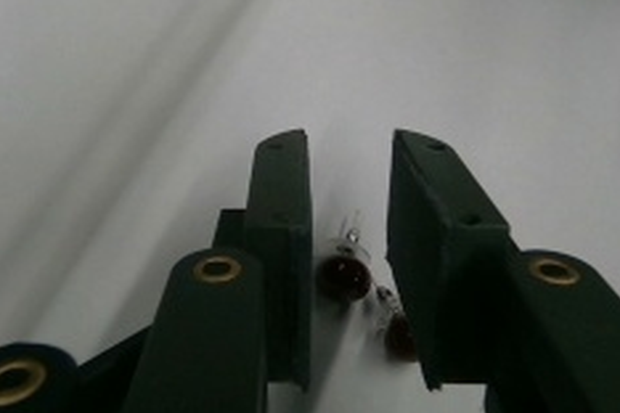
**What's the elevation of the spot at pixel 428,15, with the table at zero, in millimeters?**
About 0 mm

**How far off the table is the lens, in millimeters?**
About 118 mm

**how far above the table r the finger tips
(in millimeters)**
About 20 mm

